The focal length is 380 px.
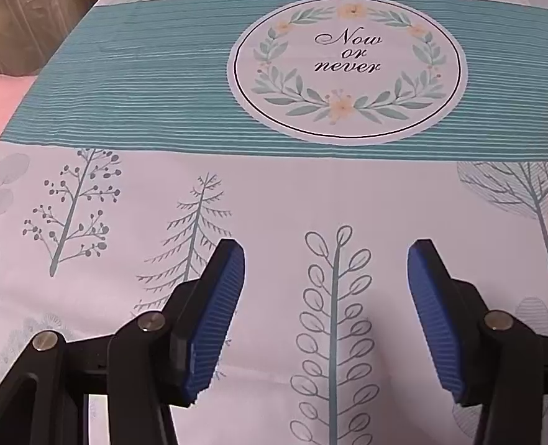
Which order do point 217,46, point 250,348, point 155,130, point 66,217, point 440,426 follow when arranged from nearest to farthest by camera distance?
point 440,426, point 250,348, point 66,217, point 155,130, point 217,46

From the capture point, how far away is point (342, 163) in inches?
9.41

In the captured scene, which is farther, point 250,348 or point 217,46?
point 217,46

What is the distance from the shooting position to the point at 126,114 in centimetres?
29.1

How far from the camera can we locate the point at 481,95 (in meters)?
0.251

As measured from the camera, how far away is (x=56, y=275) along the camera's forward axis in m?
0.227

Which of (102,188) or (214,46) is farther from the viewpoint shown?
(214,46)

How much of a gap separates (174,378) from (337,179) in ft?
0.587

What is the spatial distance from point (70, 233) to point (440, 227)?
24.1cm

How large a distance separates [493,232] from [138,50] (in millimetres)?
346

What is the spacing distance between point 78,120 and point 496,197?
13.02 inches

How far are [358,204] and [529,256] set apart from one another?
110mm

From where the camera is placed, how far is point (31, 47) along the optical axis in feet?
3.641

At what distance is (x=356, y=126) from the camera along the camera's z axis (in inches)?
9.94

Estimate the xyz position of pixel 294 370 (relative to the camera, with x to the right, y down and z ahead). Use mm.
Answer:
(8, 76, 184)

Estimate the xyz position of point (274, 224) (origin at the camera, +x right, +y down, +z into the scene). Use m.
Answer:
(0.000, 0.001, 0.225)

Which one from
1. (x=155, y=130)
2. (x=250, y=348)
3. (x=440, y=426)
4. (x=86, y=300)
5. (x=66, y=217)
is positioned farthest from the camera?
(x=155, y=130)

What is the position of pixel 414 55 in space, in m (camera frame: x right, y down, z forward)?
(0.116, -0.137, 0.280)

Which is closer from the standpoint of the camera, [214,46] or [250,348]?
[250,348]

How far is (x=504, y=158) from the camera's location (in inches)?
8.73

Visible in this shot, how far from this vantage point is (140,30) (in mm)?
355

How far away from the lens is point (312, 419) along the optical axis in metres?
0.171

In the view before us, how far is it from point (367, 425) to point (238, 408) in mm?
63
